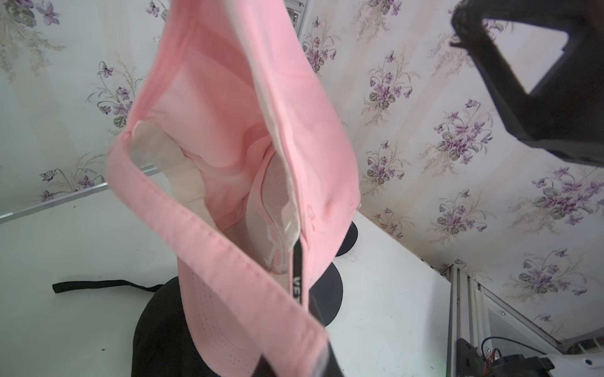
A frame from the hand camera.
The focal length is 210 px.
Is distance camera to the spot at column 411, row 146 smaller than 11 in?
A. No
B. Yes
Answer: A
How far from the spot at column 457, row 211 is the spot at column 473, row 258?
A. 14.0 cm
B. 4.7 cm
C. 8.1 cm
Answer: A
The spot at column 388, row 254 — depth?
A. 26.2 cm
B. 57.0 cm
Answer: B
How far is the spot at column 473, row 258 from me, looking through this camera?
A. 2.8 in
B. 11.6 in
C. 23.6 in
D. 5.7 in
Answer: C
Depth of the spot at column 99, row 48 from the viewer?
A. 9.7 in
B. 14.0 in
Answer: B
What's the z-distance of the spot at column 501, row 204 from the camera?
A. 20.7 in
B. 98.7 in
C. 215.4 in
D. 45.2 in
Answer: A
